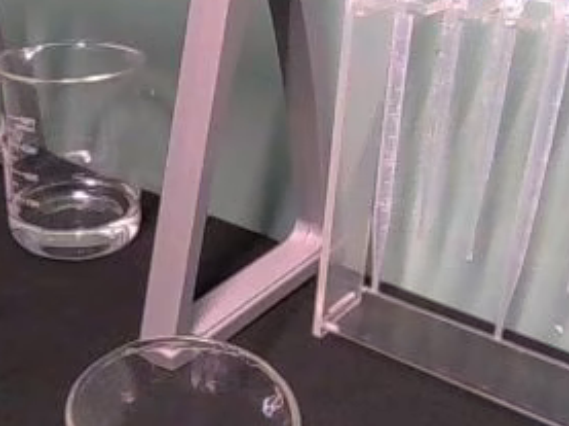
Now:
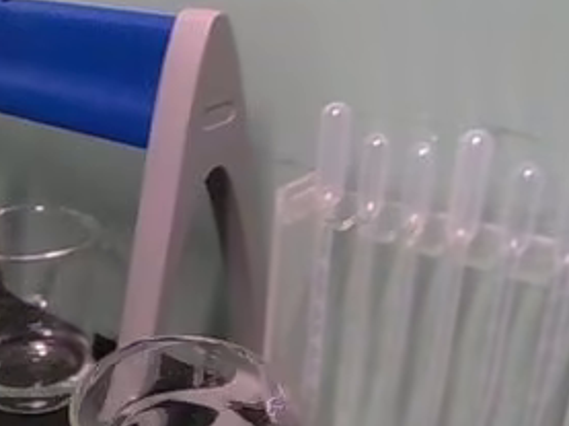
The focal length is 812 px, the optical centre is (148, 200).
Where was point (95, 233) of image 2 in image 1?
[140, 66]
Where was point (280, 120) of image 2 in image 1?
out of view
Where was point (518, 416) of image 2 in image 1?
out of view
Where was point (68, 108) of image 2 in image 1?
out of view
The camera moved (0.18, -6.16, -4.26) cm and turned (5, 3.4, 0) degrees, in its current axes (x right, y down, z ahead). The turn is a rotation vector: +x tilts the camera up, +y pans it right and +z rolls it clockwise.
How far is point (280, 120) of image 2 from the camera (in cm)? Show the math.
Same point in image 1: out of view, so can't triangulate
Depth ≈ 48.0 cm
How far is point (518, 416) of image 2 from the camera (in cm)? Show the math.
Same point in image 1: out of view, so can't triangulate
Depth ≈ 42.9 cm
